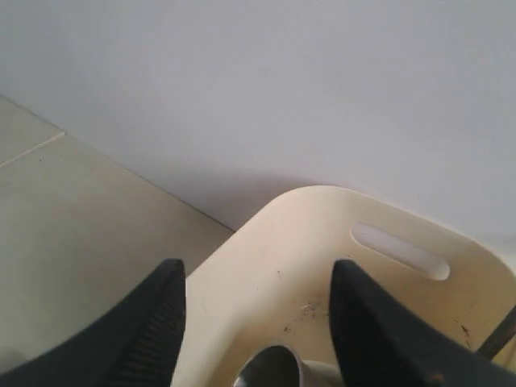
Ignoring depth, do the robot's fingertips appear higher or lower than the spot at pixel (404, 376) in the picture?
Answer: Higher
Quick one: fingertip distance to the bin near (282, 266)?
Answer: About 8.9 in
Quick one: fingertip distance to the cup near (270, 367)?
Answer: About 7.0 in
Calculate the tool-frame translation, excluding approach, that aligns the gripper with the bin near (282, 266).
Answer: Right by 0.9 in, down by 4.6 in
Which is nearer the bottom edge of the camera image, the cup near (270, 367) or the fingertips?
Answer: The cup near (270, 367)
